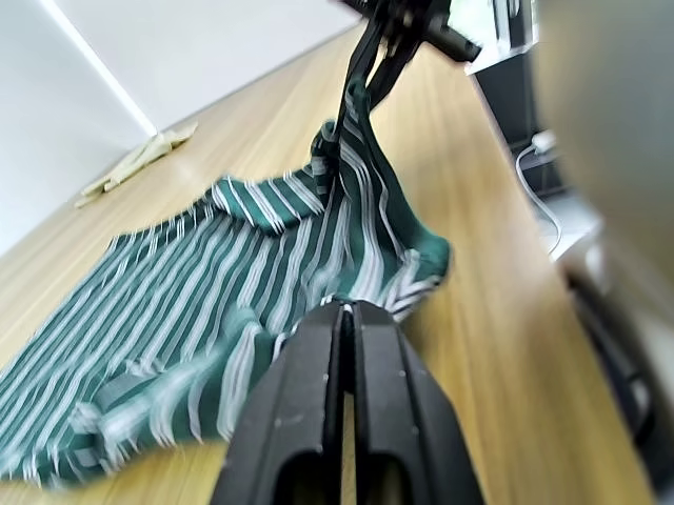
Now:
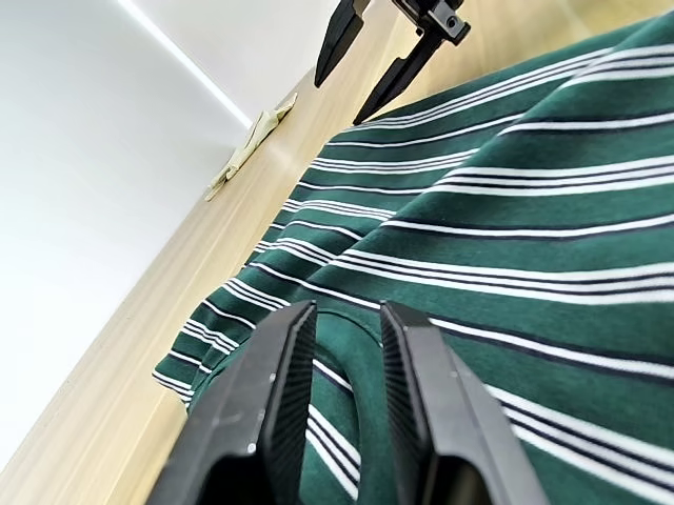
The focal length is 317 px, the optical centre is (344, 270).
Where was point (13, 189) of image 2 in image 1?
out of view
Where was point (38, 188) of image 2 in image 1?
out of view
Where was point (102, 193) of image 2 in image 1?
out of view
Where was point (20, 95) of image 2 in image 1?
out of view
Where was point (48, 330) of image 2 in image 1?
out of view
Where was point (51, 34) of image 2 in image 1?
out of view
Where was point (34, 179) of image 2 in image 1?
out of view
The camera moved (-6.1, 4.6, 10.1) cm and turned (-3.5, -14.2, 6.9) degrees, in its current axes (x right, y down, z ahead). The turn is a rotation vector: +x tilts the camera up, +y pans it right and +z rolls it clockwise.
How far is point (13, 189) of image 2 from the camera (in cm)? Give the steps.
In image 1: out of view, so can't triangulate
Estimated depth ~ 53.7 cm
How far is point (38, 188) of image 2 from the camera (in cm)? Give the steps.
In image 1: out of view, so can't triangulate
Estimated depth ~ 56.8 cm
